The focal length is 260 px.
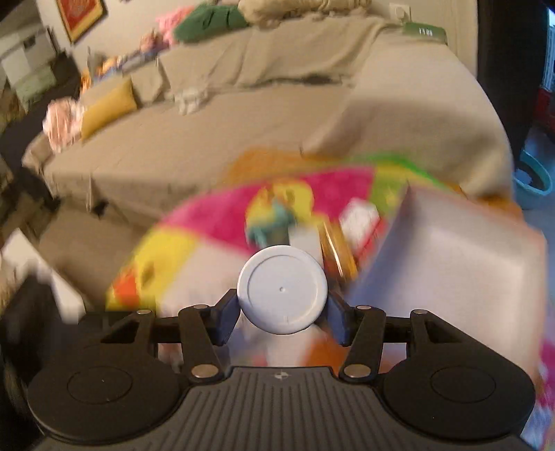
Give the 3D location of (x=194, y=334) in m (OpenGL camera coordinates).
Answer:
(-0.028, -0.032, -0.076)

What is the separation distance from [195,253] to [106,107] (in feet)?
4.654

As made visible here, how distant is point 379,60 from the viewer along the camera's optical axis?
415 mm

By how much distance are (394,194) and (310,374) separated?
0.339 m

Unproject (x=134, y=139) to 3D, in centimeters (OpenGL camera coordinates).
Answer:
(-61.1, 39.4, -90.3)

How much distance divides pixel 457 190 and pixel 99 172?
3.754ft

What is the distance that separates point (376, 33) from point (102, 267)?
1.554 m

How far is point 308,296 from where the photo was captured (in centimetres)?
12.5

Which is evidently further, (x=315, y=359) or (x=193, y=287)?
(x=193, y=287)

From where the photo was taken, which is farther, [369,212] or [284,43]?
[284,43]

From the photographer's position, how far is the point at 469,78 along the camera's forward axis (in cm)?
32.6

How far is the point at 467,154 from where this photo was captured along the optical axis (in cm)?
30.0

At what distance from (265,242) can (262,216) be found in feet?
0.210

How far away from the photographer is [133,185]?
2.484 ft

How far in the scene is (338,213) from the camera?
34.1 centimetres

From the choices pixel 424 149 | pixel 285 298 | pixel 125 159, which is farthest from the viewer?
pixel 125 159

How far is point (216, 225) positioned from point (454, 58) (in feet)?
2.210

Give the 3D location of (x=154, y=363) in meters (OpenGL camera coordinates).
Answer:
(-0.031, -0.032, -0.053)

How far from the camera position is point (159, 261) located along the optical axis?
1.122 ft

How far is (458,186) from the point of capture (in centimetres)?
34.0

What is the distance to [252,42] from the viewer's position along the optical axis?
822mm

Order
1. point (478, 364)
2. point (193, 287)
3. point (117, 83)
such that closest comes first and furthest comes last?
1. point (478, 364)
2. point (193, 287)
3. point (117, 83)

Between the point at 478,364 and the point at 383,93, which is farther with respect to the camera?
the point at 383,93
